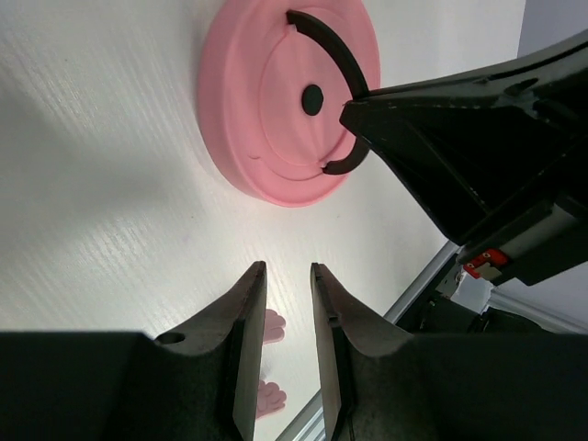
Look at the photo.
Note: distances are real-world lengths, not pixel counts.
Compute the norm of the vector from the spot at (16, 320) to the spot at (484, 27).
Answer: 43.3 centimetres
Given 5 centimetres, is the spot at (547, 276) nearer the camera than that?
Answer: no
How far apart, point to point, are the spot at (543, 32) and the spot at (351, 104)?
Answer: 48.6 centimetres
I'd like the distance from the camera to the spot at (96, 250).
Answer: 15.5 centimetres
What is the distance between the camera and the spot at (543, 32)?
Answer: 47.7 centimetres
